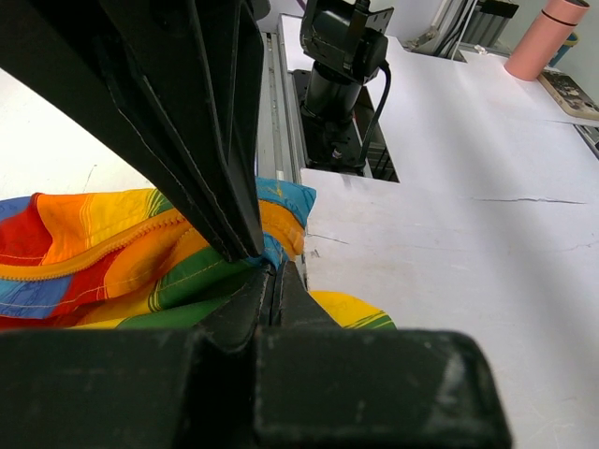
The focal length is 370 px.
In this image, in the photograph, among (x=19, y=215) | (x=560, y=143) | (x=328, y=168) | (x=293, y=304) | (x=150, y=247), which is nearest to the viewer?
(x=293, y=304)

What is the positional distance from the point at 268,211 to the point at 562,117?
71.2 centimetres

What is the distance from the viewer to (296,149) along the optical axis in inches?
16.66

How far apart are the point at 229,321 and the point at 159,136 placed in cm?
4.9

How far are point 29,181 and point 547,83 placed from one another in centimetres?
84.9

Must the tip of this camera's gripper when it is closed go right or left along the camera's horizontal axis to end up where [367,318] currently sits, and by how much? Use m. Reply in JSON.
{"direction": "right", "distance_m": 0.056}

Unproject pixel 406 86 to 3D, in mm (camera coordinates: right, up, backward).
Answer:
(183, 227, -587)

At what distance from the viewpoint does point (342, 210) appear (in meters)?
0.376

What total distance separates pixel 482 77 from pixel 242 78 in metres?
0.697

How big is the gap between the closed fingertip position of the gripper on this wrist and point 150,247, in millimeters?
58

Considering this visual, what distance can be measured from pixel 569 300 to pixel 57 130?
1.796 ft

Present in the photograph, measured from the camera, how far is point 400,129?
1.664 ft

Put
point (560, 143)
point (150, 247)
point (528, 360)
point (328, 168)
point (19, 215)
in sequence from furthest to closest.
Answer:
1. point (560, 143)
2. point (328, 168)
3. point (528, 360)
4. point (19, 215)
5. point (150, 247)

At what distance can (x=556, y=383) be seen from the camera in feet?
0.998

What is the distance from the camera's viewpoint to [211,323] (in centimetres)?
8.4

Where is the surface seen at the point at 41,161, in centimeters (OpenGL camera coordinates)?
(-23.4, 6.2, -33.9)

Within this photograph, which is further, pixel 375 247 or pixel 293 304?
pixel 375 247

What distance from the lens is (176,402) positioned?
0.116 feet

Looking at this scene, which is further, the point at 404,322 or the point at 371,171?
the point at 371,171

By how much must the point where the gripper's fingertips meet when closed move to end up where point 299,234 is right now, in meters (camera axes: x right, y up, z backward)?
(0.009, 0.014, -0.007)

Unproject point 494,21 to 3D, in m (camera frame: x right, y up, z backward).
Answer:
(0.507, 0.518, -0.911)

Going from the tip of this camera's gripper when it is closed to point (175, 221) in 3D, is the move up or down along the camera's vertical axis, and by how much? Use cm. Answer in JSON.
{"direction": "up", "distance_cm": 2.0}

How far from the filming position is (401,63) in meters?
0.634

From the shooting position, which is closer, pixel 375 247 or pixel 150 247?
pixel 150 247

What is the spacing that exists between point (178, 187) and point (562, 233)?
1.623ft

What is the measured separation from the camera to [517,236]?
418 millimetres

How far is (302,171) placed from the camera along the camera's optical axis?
1.311ft
